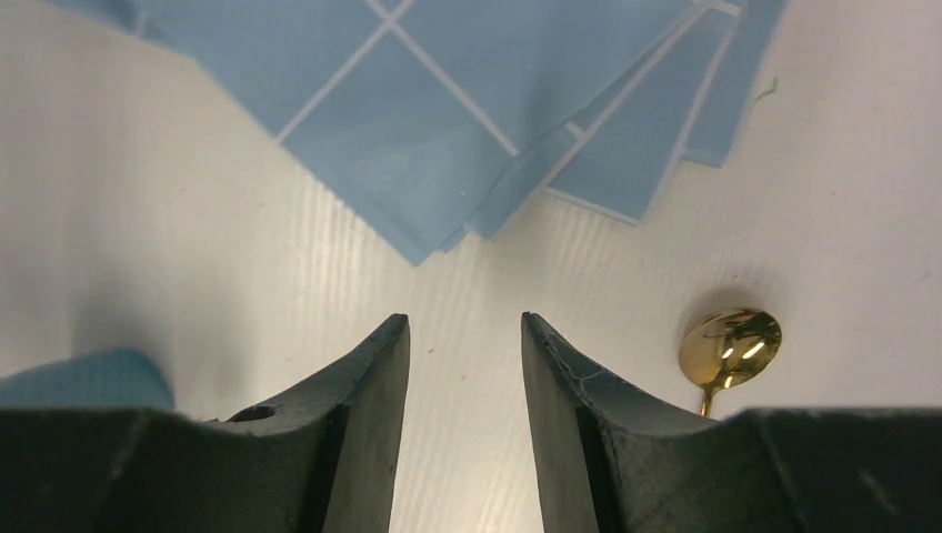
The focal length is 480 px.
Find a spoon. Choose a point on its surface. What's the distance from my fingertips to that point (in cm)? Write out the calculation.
Where the fingertips would meet: pixel (463, 322), depth ≈ 15.0 cm
Spoon: pixel (731, 344), depth ≈ 19.5 cm
Ahead = object depth - fingertip depth = 19.5 - 15.0 = 4.5 cm
Right of the fingertips ≈ 10.9 cm
Down from the fingertips ≈ 1.5 cm
Straight-line distance = sqrt(ahead^2 + right^2 + down^2) = sqrt(4.5^2 + 10.9^2 + 1.5^2) = 11.9 cm
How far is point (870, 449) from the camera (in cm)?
3.3
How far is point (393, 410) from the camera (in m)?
0.11
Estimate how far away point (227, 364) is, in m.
0.24
